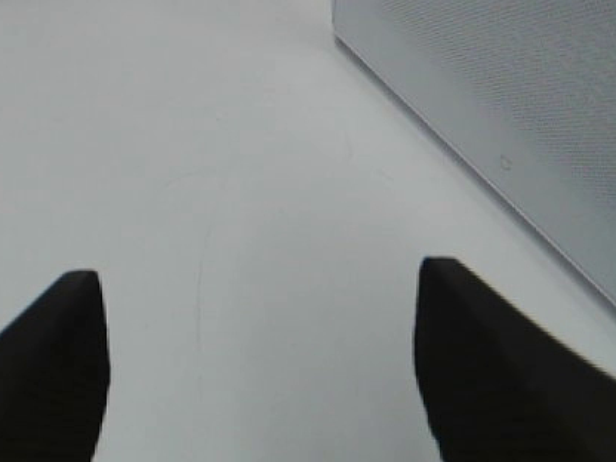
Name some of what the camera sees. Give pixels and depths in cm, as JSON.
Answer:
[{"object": "perforated white wall", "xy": [560, 57], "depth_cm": 34.4}]

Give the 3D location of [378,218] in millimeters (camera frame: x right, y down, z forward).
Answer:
(41, -8, 433)

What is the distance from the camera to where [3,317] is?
388 mm

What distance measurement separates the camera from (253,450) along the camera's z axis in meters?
0.350

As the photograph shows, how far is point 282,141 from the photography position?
1.540ft

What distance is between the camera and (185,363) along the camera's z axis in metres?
0.375

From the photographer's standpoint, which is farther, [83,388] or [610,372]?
[610,372]

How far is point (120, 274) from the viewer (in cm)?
40.6

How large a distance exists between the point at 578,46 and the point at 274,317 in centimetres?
19.8

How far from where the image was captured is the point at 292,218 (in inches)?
17.00

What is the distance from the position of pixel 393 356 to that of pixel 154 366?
120 millimetres

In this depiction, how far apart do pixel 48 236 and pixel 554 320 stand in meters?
0.282

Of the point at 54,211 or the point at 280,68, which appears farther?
the point at 280,68

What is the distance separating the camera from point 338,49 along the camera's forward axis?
52.5 cm

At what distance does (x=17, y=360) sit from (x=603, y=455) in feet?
0.212

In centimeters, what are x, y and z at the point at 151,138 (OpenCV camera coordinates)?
(-10.2, -6.0, 47.0)

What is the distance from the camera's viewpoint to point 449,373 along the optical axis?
0.109 metres

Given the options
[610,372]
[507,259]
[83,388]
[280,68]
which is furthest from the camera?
[280,68]
